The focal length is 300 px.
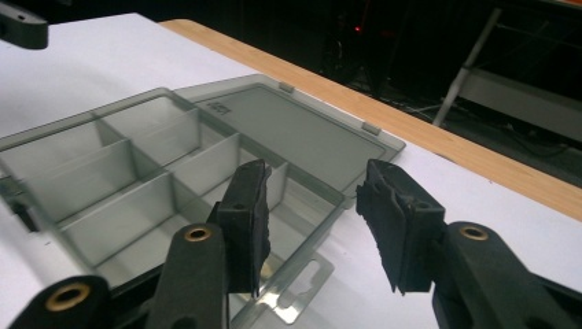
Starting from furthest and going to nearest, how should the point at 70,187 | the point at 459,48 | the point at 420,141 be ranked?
the point at 459,48 → the point at 420,141 → the point at 70,187

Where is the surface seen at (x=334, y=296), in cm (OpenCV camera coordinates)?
(2.7, 8.3, 18.7)

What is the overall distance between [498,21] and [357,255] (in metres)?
1.518

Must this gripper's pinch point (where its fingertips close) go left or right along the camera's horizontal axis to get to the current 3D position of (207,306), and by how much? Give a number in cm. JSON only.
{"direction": "left", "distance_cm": 2.2}

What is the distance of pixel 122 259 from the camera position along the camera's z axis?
18.6cm

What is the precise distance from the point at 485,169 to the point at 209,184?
0.308 metres

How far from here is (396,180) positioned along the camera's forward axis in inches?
3.24

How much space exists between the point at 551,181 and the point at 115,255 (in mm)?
439

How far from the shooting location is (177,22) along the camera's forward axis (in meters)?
0.570

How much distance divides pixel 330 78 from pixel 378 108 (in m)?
1.400

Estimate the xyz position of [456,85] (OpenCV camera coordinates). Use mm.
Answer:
(788, -375, 1409)

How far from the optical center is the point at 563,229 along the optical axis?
0.257 m

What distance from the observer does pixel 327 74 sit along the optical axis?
168.9 cm

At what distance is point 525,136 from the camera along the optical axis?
169.6 cm

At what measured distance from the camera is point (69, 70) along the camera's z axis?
0.353 metres

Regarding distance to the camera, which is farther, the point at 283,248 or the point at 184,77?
the point at 184,77

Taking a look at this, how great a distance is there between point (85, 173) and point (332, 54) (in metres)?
1.643

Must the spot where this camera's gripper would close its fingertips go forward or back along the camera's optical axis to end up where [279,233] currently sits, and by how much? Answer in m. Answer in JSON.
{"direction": "forward", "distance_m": 0.103}

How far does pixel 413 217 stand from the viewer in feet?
0.225

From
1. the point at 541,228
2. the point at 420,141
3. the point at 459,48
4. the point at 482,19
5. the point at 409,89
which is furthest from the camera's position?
the point at 409,89

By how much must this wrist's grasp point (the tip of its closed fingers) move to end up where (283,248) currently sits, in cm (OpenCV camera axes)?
(-1.4, 5.2, 9.5)

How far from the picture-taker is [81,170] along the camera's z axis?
19.5 cm

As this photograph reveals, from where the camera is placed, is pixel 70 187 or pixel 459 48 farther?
pixel 459 48

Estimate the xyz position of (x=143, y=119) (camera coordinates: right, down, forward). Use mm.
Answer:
(-130, -40, 264)

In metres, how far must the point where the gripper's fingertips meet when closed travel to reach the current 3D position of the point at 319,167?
0.157

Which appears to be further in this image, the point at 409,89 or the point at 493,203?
the point at 409,89

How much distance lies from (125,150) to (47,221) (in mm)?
72
